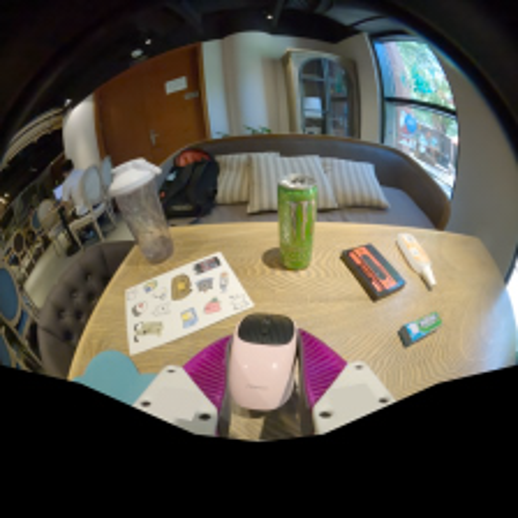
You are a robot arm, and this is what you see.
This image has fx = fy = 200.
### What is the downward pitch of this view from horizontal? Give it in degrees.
41

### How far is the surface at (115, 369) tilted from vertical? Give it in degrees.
89

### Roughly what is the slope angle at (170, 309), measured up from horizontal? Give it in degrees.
1

